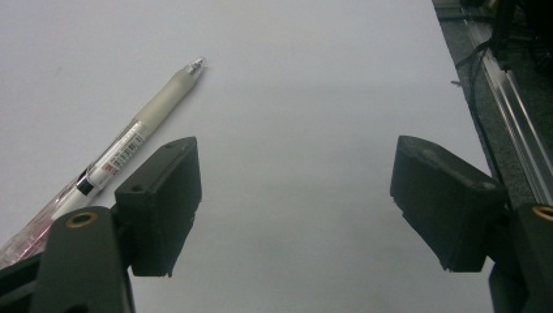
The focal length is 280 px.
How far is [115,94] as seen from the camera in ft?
0.563

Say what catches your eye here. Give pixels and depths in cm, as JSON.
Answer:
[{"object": "pen", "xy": [132, 146], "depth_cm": 14.4}]

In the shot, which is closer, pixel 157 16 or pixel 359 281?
pixel 359 281

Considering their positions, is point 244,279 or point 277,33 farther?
point 277,33

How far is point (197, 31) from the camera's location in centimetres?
19.4

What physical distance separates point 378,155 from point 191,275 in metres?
0.104

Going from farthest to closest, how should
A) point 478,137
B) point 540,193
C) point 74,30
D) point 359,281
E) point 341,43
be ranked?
point 540,193 → point 74,30 → point 341,43 → point 478,137 → point 359,281

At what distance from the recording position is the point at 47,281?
5.2 cm

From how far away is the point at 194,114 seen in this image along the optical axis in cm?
16.1

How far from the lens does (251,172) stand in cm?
14.1

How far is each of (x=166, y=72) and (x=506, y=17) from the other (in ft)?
3.641

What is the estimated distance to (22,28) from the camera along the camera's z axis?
206 mm

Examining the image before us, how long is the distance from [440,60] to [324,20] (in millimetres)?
78

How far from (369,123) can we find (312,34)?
76 millimetres

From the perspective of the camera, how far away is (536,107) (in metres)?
0.878

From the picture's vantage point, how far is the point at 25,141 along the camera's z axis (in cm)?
15.9

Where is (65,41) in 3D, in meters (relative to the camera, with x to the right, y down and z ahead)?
(-0.148, -0.081, 0.198)

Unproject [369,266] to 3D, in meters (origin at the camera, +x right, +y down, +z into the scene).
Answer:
(0.039, 0.046, 0.118)
